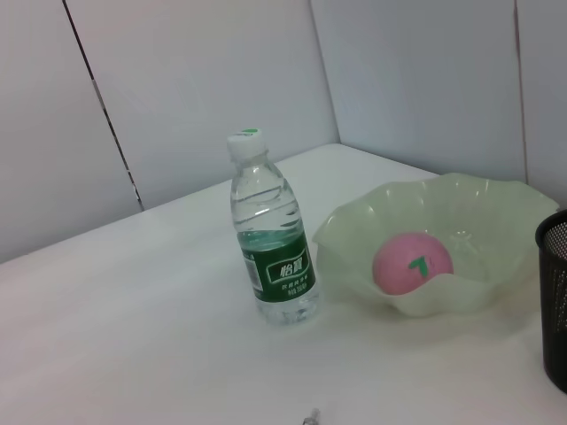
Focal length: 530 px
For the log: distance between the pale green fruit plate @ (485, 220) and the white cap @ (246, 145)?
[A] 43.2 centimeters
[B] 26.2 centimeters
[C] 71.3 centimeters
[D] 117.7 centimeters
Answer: B
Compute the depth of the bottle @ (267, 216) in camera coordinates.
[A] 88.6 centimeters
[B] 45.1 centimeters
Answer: B
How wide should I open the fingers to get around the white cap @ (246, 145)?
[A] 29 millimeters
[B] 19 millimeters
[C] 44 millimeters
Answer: A
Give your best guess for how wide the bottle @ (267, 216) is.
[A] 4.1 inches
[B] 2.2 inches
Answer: B
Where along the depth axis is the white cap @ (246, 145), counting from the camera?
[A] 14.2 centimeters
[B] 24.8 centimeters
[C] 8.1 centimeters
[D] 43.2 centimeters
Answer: D
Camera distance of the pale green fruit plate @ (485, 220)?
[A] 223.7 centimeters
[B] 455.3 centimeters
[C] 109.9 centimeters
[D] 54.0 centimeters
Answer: D
